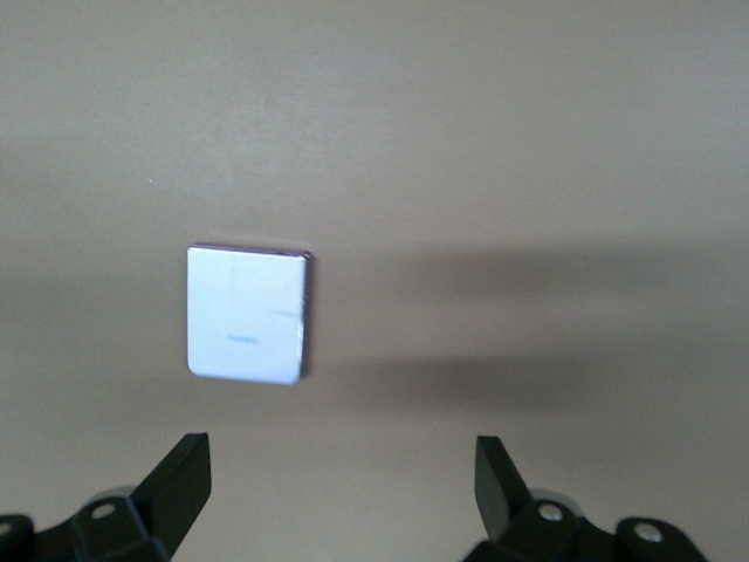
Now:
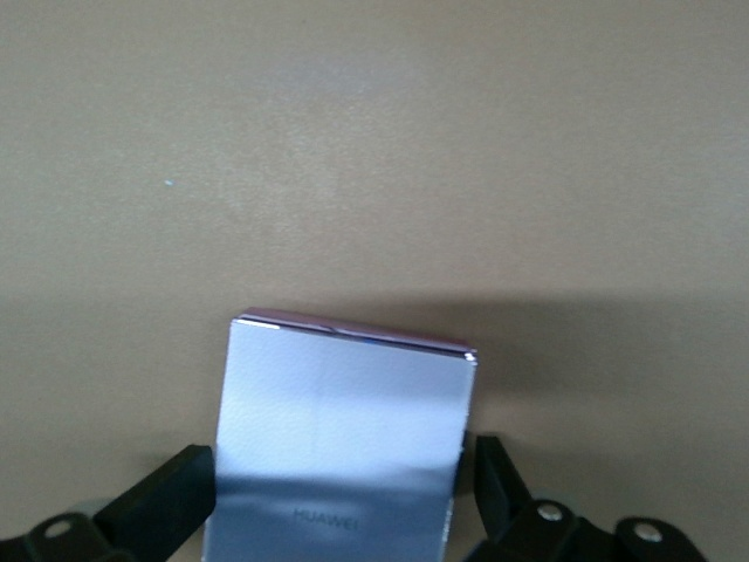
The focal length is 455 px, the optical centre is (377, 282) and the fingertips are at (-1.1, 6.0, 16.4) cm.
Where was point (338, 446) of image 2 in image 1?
[244, 305]
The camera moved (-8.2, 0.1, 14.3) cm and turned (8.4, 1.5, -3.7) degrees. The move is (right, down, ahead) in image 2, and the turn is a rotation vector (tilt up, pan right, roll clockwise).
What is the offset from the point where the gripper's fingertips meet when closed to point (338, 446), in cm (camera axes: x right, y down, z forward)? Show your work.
Same point in image 1: (244, 305)
Lens distortion: small
Without the rotation = (244, 305) rotated by (-8.4, -1.5, 3.7) degrees = (225, 364)
Parallax in x = 225 - 338 = -113 px
Pixels from centre = 225 - 377 = -152 px
Depth = (focal length · move right - pixels from centre · move ahead) / parallax = (455 · (-8.2) - (-152) · 14.3) / (-113) = (-3731 - (-2173.6)) / (-113) = -1557.4 / (-113) = 13.8 cm
Right of the camera = (x - centre x) · depth / focal length = (338 - 377) · 13.8 / 455 = -1.2 cm
Down from the camera = (y - centre y) · depth / focal length = (446 - 282) · 13.8 / 455 = 5.0 cm
From the fingertips = (right, down, depth) - fingertips = (-1.2, 5.0, 13.8) - (-1.1, 6.0, 16.4) = (-0.1, -1.0, -2.6) cm
Is that point where the fingertips would close? maybe
